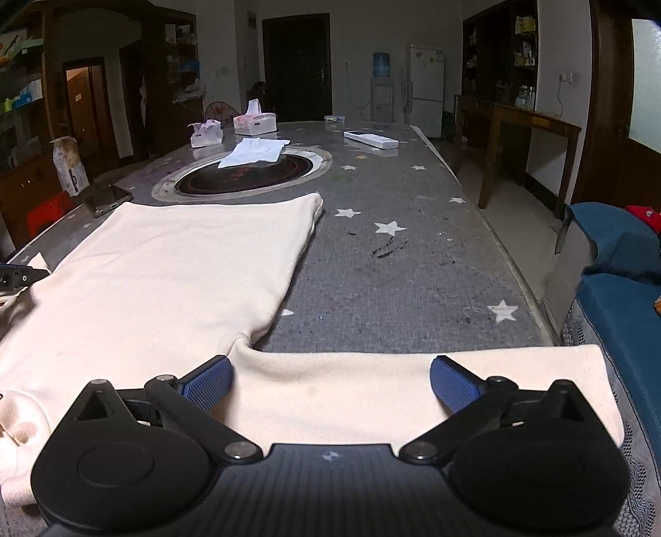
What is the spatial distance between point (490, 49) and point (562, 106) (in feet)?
6.731

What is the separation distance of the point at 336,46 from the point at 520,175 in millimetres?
3275

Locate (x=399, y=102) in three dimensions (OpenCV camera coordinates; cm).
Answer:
(103.9, -276.1, 395.8)

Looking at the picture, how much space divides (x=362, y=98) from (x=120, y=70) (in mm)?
3899

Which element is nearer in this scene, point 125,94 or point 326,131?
point 326,131

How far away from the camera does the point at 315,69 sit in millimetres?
3854

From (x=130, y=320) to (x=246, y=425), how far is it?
121mm

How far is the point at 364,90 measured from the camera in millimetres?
3968

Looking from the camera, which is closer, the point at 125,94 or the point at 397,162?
the point at 397,162

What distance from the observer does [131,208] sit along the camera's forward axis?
1.095ft

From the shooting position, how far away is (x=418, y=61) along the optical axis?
326.3 cm

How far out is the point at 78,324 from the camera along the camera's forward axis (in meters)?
0.176

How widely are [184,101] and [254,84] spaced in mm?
1169

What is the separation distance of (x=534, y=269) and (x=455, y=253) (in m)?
1.508

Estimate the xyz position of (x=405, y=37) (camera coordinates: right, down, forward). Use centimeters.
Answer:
(111.6, -366.3, 333.3)

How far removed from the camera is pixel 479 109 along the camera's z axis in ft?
5.669

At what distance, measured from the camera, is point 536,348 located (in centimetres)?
14.9

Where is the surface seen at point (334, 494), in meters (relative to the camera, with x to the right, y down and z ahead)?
(0.001, 0.036, 0.044)

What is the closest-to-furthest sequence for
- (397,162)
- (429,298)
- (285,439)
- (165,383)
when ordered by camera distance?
(165,383)
(285,439)
(429,298)
(397,162)

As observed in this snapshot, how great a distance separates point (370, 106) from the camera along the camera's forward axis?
409.8 cm

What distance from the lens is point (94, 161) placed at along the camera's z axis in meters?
3.494

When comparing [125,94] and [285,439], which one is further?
[125,94]

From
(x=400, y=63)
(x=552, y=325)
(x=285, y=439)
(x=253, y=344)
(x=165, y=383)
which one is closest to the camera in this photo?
(x=165, y=383)
